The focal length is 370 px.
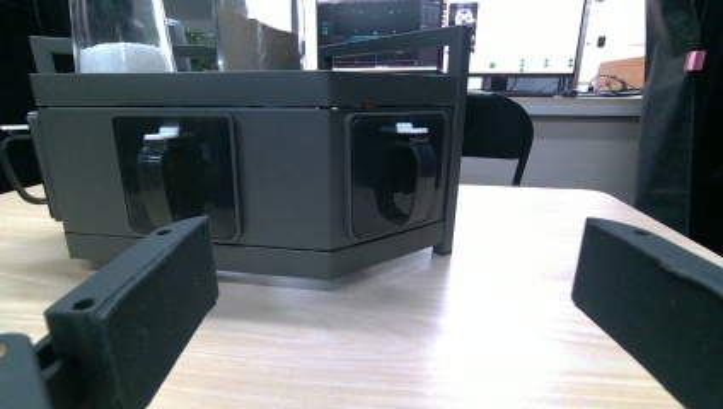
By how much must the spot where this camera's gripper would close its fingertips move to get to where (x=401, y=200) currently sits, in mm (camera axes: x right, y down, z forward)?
(9, -8, 49)

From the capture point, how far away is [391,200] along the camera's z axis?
16.3 centimetres

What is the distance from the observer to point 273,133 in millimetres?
145

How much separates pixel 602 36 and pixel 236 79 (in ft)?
7.638

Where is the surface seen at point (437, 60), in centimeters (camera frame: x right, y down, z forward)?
(36.7, -68.9, 177.2)

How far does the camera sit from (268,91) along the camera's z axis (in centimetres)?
14.2

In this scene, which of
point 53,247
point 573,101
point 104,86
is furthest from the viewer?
point 573,101

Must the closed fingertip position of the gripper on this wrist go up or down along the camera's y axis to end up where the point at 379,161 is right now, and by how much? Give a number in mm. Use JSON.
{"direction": "up", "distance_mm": 25}

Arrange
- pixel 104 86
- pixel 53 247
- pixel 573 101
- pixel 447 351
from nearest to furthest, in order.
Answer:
pixel 447 351 < pixel 104 86 < pixel 53 247 < pixel 573 101

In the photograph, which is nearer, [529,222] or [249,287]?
[249,287]

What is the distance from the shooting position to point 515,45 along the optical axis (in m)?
1.662

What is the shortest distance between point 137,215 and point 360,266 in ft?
0.341

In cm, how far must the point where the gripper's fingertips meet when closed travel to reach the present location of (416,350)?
5.2

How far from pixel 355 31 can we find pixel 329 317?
189.5 cm

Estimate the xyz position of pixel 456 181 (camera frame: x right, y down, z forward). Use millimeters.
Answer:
(51, -12, 199)

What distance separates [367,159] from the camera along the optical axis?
0.502 ft

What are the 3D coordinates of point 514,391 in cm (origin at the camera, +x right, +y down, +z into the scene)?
(4.8, 5.8, 11.4)

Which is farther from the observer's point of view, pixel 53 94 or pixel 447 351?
pixel 53 94

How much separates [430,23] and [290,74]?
5.979 ft

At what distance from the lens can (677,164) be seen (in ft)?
3.542

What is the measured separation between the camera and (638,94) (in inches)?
57.84

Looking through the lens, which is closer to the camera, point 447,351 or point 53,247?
point 447,351

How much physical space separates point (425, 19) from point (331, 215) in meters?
1.841

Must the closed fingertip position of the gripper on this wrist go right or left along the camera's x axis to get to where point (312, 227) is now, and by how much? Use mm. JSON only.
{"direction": "left", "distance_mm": 28}

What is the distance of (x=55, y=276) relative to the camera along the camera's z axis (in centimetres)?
19.6

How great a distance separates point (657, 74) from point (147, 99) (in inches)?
56.35

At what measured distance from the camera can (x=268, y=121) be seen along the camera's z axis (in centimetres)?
14.4
